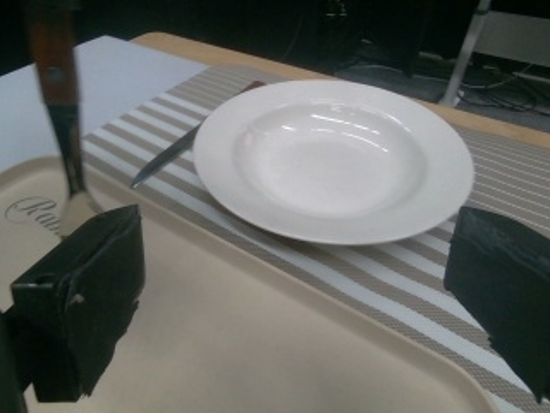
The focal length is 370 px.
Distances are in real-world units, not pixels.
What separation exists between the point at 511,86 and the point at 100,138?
6.448 ft

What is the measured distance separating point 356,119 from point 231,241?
17.3cm

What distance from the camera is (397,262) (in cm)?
25.7

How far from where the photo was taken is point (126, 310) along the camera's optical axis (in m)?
0.078

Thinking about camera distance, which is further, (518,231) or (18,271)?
(18,271)

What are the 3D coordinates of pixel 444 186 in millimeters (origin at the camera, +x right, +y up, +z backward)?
(119, 14, -268)

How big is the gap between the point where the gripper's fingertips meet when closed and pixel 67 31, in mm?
97

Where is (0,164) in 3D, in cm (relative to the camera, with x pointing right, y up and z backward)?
(-25.1, 3.9, -32.8)

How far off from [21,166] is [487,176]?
15.64 inches

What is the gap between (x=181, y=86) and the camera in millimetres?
439

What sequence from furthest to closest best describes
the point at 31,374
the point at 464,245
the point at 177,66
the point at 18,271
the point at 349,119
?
the point at 177,66, the point at 349,119, the point at 18,271, the point at 464,245, the point at 31,374

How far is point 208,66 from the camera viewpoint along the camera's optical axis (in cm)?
48.2

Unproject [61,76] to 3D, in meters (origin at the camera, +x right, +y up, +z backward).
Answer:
(-0.074, 0.045, -0.126)

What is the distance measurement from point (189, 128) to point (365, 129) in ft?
0.559

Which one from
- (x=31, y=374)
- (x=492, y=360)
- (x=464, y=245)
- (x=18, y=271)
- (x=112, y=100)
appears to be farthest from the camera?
(x=112, y=100)

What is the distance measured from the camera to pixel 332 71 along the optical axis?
1.884 meters

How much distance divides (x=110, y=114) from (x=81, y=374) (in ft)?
1.248

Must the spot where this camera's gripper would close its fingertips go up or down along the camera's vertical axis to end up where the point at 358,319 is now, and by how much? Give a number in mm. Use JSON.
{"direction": "down", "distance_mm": 57}

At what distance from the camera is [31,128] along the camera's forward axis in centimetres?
37.1

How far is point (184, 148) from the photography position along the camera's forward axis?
343mm

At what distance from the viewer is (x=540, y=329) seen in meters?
0.068

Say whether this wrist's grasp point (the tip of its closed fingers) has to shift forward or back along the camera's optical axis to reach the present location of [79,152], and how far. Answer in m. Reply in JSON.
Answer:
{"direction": "forward", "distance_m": 0.029}

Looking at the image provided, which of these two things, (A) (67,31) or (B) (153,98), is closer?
(A) (67,31)

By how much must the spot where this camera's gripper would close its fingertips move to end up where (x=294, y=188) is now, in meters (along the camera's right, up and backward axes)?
(0.012, 0.021, -0.186)

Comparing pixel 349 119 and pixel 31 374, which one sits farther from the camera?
pixel 349 119

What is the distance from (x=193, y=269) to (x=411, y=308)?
13.9cm

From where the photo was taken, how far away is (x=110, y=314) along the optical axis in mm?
72
